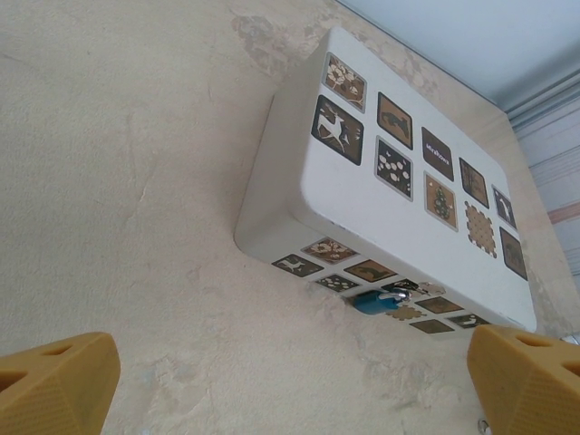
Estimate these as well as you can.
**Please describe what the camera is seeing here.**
A white box decorated with square brown, black and tan stickers is set against a pale, patchy, textured surface. A small blue lock hangs from the stickered side of the box, and two yellowish-orange gripper fingers show at the bottom corners. A pale, bluish-white area is visible at the upper right.

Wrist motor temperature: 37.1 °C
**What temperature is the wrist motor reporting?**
The wrist motor is reporting 37.1 °C.

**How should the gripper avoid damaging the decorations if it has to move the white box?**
Hold the box by its plain sides with a gentle grip, so the fingers don't scrape the stickers.

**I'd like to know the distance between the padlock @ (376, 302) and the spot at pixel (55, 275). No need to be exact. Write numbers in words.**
Twenty-one centimetres.

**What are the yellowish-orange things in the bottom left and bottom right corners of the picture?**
They look like the two fingers of the gripper that is carrying the camera.

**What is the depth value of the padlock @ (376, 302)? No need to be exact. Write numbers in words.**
Twenty-six centimetres.

